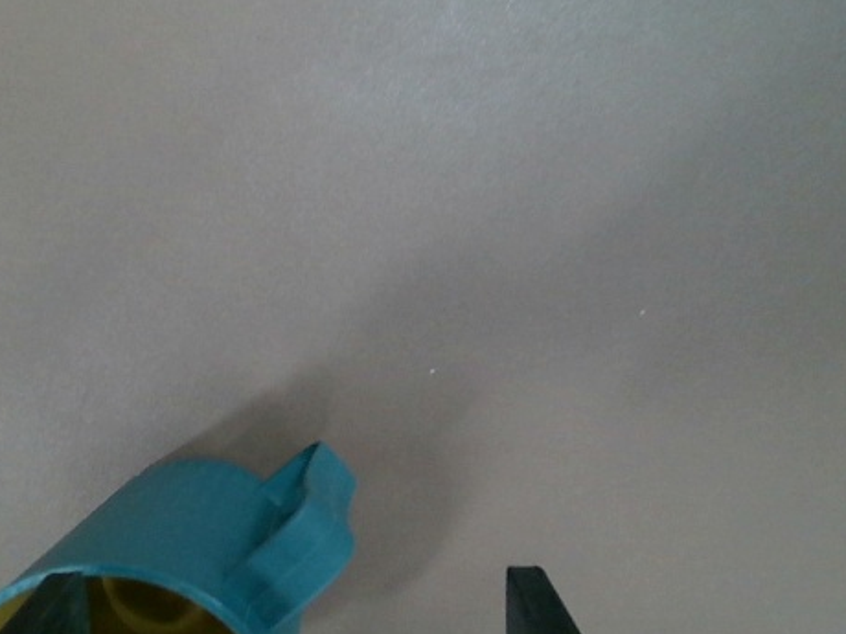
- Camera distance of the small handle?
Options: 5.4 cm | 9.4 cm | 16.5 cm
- 16.5 cm
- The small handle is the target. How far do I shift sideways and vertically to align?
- Left: 0.1 cm, up: 0.3 cm.
